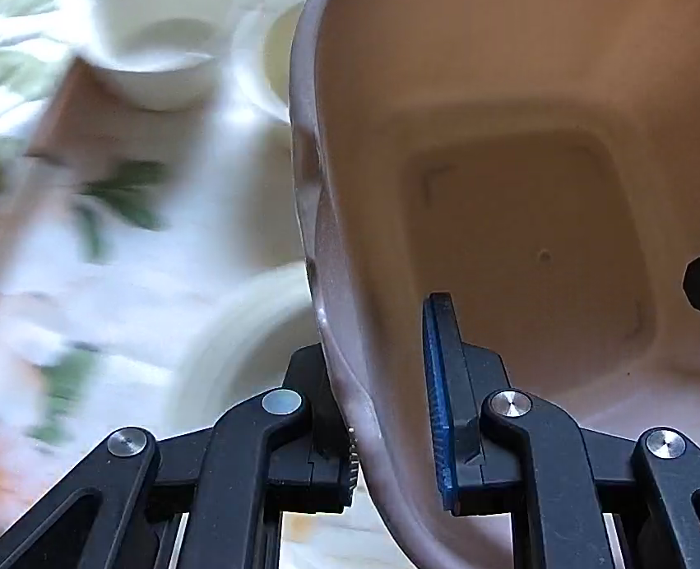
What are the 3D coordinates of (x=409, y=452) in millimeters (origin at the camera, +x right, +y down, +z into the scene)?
(14, 44, 125)

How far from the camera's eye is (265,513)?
0.218 feet

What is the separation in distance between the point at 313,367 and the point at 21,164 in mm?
264

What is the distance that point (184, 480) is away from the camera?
0.071 meters

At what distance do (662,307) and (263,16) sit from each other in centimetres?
25.8

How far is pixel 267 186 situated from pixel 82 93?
14.6 cm

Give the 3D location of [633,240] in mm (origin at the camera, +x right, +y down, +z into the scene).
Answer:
(92, -11, 147)

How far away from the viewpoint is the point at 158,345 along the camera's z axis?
0.864 ft

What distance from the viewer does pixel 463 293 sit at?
0.142m

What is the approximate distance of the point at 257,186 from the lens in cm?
29.7

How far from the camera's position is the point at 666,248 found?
0.465 feet

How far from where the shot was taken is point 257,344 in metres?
0.232

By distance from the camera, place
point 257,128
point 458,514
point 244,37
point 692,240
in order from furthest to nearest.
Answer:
point 257,128 → point 244,37 → point 692,240 → point 458,514

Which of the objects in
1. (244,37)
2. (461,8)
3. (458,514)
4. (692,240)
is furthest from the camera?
(244,37)

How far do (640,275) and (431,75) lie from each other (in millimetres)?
94

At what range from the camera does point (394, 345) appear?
0.133 m

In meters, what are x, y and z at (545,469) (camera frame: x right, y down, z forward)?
(0.026, 0.027, 0.065)

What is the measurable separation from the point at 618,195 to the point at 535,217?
32 mm

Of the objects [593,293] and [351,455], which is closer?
[351,455]

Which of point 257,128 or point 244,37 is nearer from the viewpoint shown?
point 244,37

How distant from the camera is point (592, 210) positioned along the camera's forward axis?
0.147 meters

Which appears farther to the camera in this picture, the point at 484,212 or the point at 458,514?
the point at 484,212
